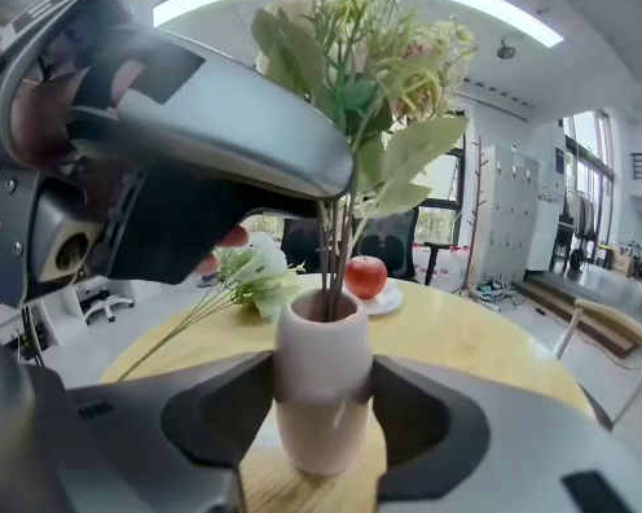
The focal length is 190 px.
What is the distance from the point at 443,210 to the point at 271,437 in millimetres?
3410

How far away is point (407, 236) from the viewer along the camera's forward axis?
1.33 m

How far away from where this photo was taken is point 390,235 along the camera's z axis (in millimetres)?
1370

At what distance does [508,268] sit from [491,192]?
43.19 inches

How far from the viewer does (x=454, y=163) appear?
2.58 meters

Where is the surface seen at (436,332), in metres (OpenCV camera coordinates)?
(0.175, 0.115, 0.258)

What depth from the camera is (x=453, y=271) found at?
2096 millimetres

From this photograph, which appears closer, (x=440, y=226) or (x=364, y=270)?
(x=364, y=270)

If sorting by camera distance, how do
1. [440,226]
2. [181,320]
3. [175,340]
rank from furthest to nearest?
[440,226]
[181,320]
[175,340]

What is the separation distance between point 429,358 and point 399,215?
4.259 ft

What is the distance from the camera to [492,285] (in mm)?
1926

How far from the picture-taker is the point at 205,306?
1.090 feet

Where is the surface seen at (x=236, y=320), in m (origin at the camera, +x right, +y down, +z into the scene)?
(-0.140, 0.105, 0.300)

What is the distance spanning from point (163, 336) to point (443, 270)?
2570 millimetres

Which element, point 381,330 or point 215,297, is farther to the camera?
point 215,297

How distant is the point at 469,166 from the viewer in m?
2.35

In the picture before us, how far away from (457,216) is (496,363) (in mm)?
3238

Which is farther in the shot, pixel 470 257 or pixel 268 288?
pixel 470 257

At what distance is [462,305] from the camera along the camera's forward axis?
12.93 inches

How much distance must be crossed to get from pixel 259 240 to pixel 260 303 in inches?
3.84

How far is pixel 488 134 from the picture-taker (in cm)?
207.6

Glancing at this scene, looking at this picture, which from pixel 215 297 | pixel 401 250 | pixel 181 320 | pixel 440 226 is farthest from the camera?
pixel 440 226

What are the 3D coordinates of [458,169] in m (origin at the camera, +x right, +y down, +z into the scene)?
(2.166, -1.400, 2.560)
